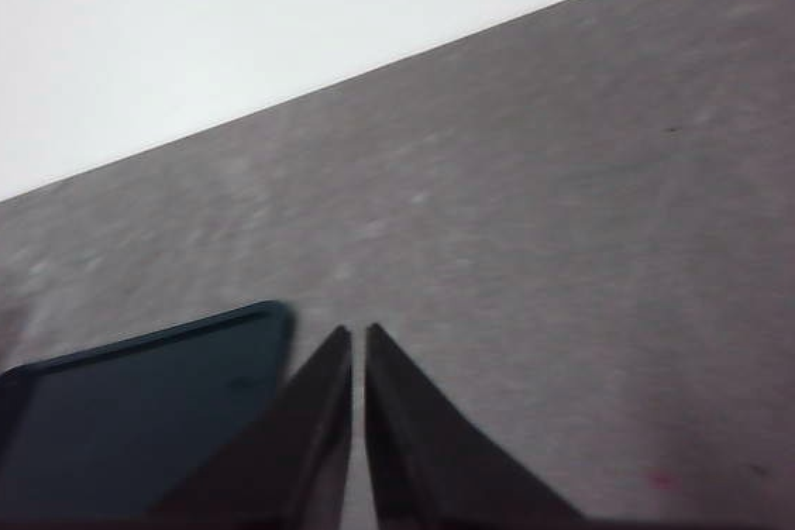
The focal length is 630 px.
Operator: how much to move the arm left or right and up or down so it lines up with the black tray at [120, 423]
Report lengths in millimeters.
Robot: left by 154 mm, down by 220 mm
Operator: How far should the end effector advance along its axis to be level with the black tray at [120, 423], in millimeters?
Robot: around 232 mm
